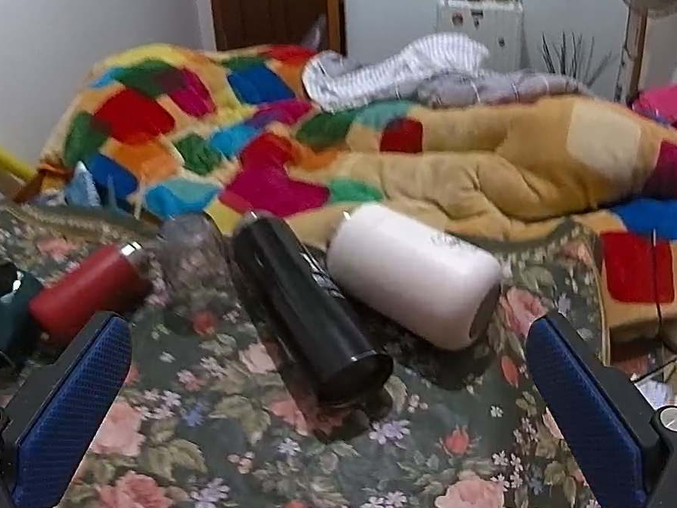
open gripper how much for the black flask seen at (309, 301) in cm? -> The black flask seen at (309, 301): about 6.3 centimeters.
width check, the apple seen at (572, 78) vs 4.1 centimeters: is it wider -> I can't find the apple in this picture.
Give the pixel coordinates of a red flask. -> (87, 292)
